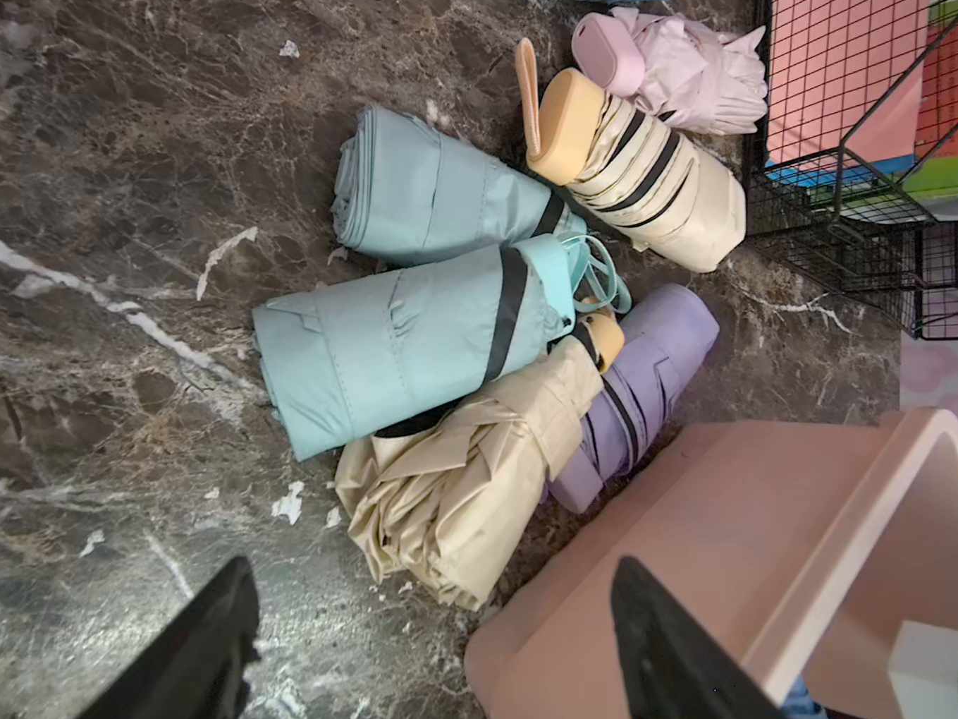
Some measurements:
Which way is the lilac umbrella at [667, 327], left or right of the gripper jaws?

right

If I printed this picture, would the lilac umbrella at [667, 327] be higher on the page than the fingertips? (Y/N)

Y

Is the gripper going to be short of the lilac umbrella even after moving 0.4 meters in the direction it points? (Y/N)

N

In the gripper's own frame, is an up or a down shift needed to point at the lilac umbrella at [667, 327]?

down

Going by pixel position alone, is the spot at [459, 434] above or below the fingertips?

above

